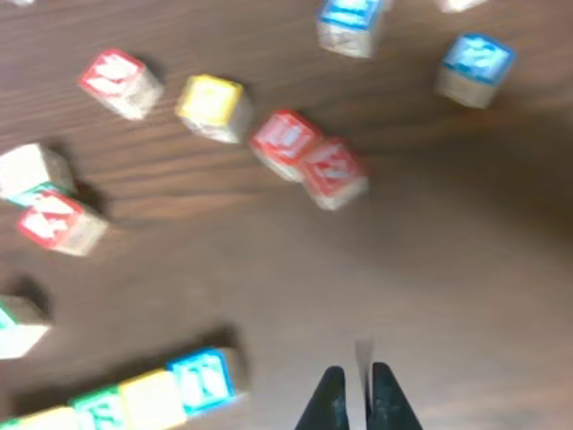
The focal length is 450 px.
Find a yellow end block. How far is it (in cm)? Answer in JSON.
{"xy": [150, 392], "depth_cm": 25.5}
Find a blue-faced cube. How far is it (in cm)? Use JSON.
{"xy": [343, 26], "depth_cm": 29.9}
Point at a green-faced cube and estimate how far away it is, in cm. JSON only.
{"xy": [3, 325], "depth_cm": 26.7}
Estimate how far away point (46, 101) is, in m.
0.333
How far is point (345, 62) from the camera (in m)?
0.327
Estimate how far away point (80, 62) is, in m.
0.339
